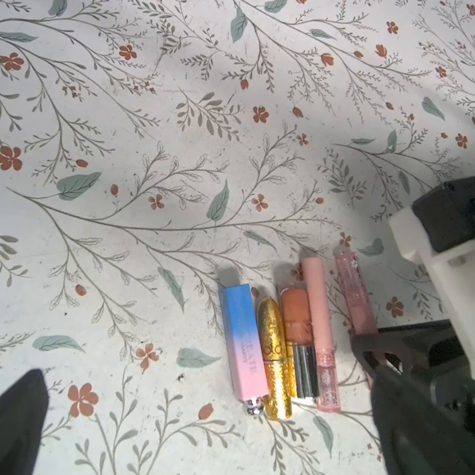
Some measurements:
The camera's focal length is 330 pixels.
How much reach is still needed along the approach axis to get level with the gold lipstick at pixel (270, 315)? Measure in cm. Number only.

11.5

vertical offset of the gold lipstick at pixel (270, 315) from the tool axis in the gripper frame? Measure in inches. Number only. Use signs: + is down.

+3.6

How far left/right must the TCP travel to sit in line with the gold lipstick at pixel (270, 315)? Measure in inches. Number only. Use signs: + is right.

+1.8

